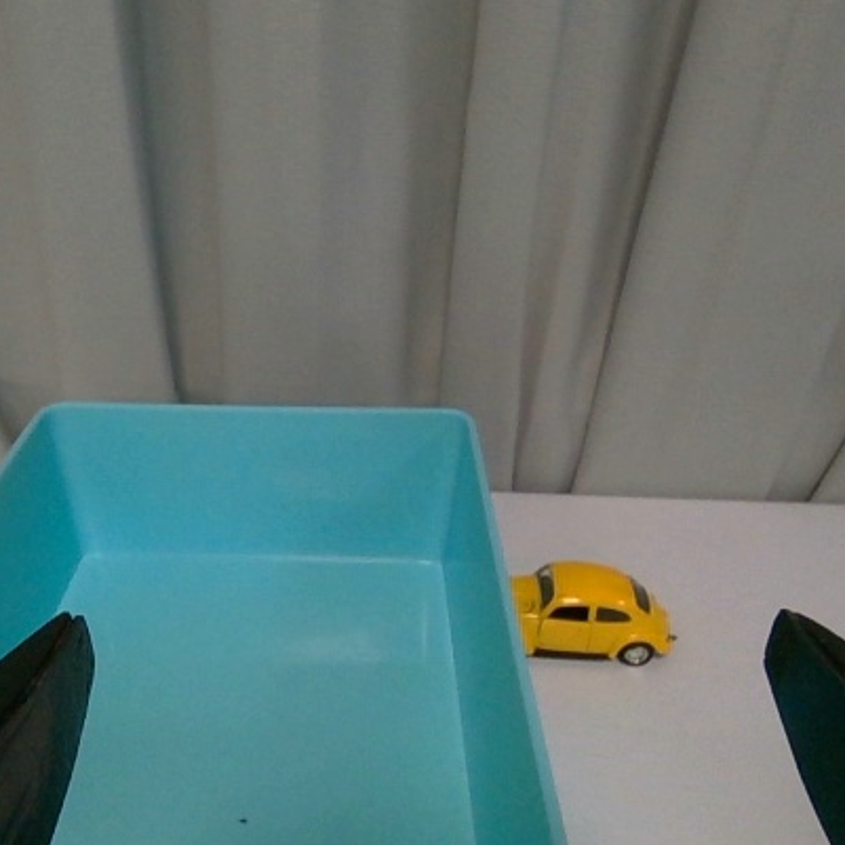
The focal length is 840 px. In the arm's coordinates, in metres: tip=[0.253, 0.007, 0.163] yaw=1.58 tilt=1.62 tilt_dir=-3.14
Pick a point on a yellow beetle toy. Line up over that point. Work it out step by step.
Yellow beetle toy: pixel (588, 610)
Going straight down, the gripper lands: below the picture
Error right in the picture ~ 0.126 m
Error up in the picture ~ 0.265 m
Picture right, in the arm's axes = (cos(yaw), sin(yaw)) = (cos(1.58), sin(1.58)) = (-0.009, 1.000)
Picture up, in the arm's axes = (-sin(yaw), cos(yaw)) = (-1.000, -0.009)
Move = error right * picture right + error up * picture up = 0.126 * (-0.009, 1.000) + 0.265 * (-1.000, -0.009) = (-0.266, 0.124) m
New position = tip + move = (0.253, 0.007) + (-0.266, 0.124) = (-0.013, 0.131) m
Distance to move = sqrt((-0.266)**2 + 0.124**2) = 0.293 m
Already lined up (within 0.02 m)? 0.293 >= 0.02, so no
